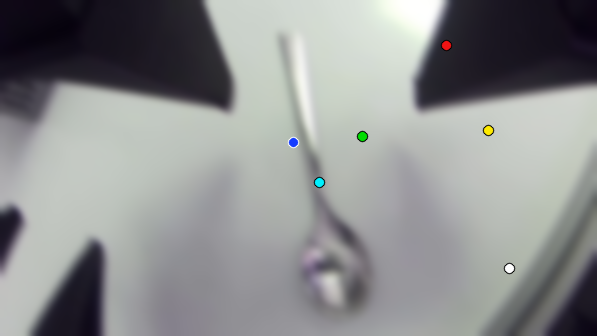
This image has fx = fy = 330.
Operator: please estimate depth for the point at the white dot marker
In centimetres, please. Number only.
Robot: 11.8
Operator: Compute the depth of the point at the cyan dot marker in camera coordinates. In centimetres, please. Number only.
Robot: 13.8
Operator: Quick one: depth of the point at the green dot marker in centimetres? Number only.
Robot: 13.9
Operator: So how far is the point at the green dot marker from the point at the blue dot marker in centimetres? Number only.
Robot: 3.0
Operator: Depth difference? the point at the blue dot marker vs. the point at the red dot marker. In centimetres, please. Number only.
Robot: 6.2
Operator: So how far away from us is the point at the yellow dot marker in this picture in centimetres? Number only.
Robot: 12.8
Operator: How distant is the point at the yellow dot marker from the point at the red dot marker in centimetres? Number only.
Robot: 6.5
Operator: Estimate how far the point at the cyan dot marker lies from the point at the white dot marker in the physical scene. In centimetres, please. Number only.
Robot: 9.5
